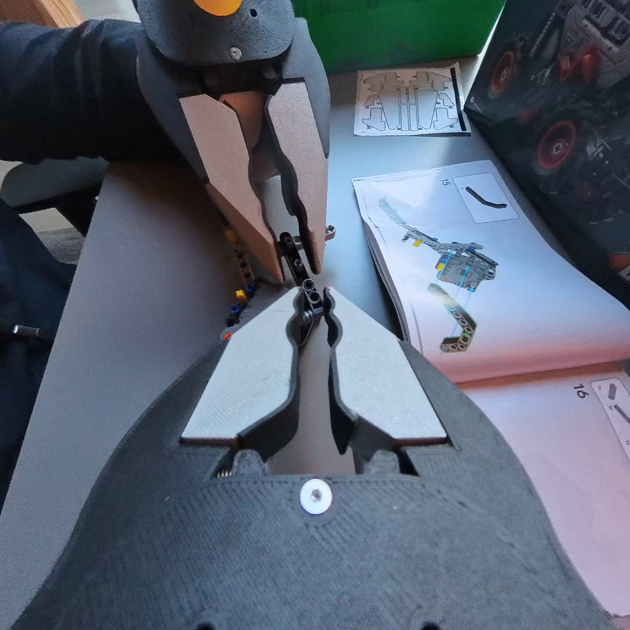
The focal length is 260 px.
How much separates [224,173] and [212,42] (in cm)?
6.0

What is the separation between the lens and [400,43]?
0.286m

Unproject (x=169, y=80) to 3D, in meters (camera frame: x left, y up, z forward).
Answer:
(0.071, 0.114, 0.128)

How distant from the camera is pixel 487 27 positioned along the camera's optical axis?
278mm

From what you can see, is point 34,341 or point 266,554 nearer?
point 266,554

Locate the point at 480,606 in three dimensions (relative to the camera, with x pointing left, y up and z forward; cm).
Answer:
(-2.4, -4.2, 3.8)

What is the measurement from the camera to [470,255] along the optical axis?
7.12 inches

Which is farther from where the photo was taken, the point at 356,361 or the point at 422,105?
the point at 422,105

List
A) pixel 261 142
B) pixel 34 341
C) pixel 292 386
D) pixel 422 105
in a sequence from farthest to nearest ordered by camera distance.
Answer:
1. pixel 422 105
2. pixel 34 341
3. pixel 261 142
4. pixel 292 386

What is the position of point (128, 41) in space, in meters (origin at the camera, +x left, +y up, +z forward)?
(0.145, 0.213, 0.206)

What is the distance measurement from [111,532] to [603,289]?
0.269 m

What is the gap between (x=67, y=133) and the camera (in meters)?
0.246

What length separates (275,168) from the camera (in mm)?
200

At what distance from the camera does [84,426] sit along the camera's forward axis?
16.7 centimetres

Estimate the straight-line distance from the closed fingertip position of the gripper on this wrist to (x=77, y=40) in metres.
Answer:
0.286

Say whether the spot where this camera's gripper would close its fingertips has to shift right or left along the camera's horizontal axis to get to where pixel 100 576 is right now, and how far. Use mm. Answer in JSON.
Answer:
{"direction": "left", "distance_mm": 32}

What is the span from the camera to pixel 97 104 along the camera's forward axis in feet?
0.750

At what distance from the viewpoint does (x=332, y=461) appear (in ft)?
0.493

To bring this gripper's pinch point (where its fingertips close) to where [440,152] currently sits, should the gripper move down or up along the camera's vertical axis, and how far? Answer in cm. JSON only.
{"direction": "up", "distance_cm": 13.7}

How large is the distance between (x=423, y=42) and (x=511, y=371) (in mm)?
354

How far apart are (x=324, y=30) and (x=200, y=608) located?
40.6cm

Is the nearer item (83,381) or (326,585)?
(326,585)

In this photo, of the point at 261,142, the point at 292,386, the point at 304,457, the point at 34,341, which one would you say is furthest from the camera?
the point at 34,341

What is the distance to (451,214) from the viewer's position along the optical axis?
21.4 centimetres

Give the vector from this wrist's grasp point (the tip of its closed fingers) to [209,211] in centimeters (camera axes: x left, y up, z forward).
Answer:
(9.3, 7.8, 8.2)

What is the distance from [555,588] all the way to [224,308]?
0.191m

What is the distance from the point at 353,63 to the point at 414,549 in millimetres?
414
